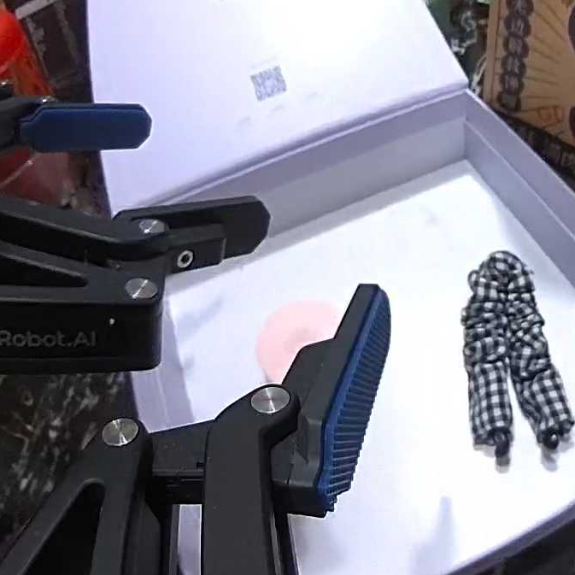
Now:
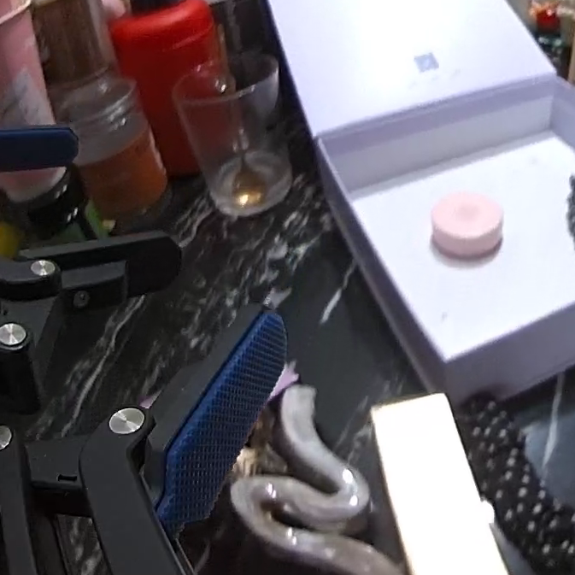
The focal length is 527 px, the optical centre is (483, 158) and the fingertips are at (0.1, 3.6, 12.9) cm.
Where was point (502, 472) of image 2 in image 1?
out of view
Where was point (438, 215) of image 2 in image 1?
[264, 348]
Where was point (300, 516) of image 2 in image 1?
out of view
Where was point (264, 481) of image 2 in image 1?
out of view
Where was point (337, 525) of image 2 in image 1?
out of view
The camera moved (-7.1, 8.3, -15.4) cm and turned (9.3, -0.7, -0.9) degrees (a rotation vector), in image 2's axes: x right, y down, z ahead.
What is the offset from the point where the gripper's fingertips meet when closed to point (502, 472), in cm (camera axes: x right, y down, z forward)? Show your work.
Match in image 1: out of view, so can't triangulate
Depth by eye ≈ 21.1 cm
Right of the camera ≈ 0.9 cm
Down from the camera ≈ 14.4 cm
From the fingertips = (right, down, depth) − fingertips = (0.9, 14.4, 21.1) − (0.1, 3.6, 12.9) = (0.8, 10.8, 8.2) cm
Would the fingertips close on that exact spot? no
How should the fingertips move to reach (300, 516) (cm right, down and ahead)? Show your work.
Match in image 1: out of view, so can't triangulate
Depth by eye ≈ 17.8 cm
Right of the camera ≈ -7.9 cm
Down from the camera ≈ 15.3 cm
From the fingertips = (right, down, depth) − fingertips = (-7.9, 15.3, 17.8) − (0.1, 3.6, 12.9) = (-8.0, 11.7, 4.9) cm
Would the fingertips close on that exact spot? no
